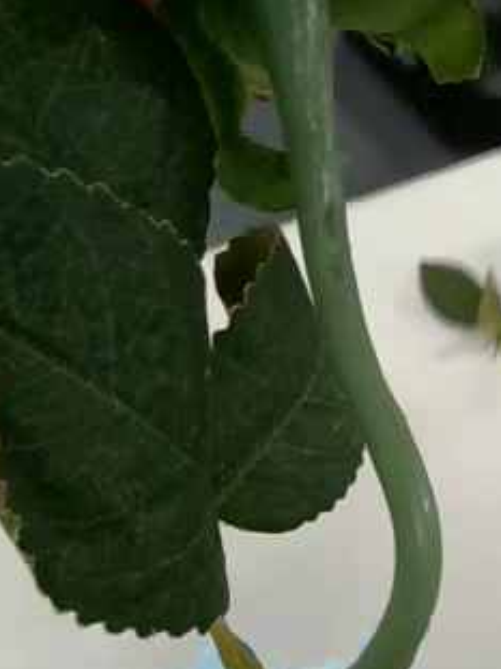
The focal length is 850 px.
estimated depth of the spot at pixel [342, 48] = 95.2in.
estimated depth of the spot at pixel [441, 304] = 26.0in.
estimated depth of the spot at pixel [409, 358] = 24.5in.
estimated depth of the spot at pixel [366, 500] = 21.0in.
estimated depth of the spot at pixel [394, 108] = 89.6in.
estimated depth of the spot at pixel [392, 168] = 82.4in.
